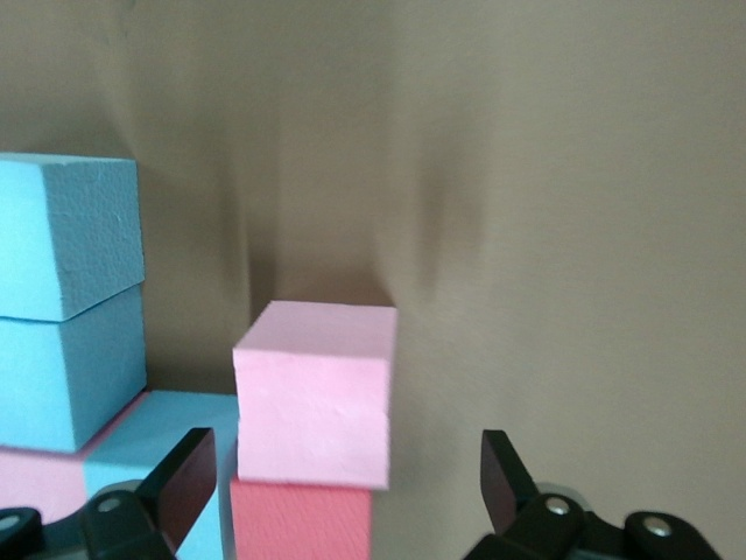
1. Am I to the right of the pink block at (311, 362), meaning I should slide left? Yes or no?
Yes.
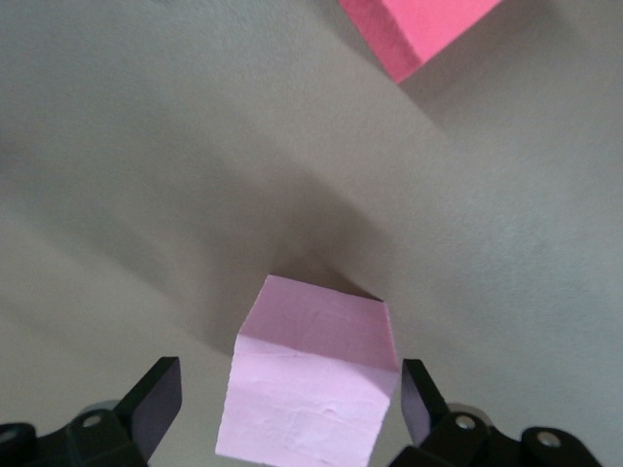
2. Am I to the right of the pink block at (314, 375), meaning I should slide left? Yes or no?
No.
